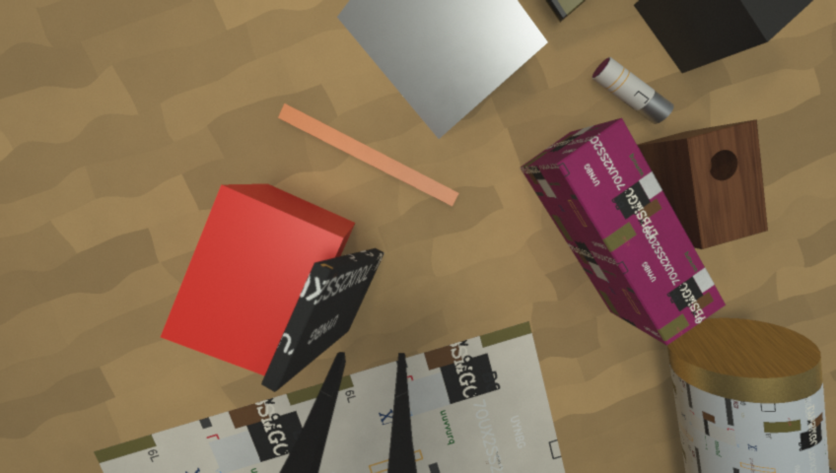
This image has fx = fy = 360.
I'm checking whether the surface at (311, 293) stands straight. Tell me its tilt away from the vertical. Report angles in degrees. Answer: About 75 deg
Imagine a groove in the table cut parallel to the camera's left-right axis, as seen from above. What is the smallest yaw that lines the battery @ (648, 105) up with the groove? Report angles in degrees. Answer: About 31 deg
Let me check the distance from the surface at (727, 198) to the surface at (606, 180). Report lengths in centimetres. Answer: About 7 cm
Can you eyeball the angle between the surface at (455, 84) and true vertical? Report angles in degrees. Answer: About 65 deg
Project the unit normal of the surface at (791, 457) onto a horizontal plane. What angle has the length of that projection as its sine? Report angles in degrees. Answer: About 12 deg
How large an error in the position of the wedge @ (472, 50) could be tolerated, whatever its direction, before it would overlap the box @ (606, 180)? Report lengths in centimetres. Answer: About 5 cm
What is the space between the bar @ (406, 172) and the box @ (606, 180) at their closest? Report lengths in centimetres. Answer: About 4 cm
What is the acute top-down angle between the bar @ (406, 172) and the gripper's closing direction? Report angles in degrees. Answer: About 26 deg
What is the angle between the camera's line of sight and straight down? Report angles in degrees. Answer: About 10 deg
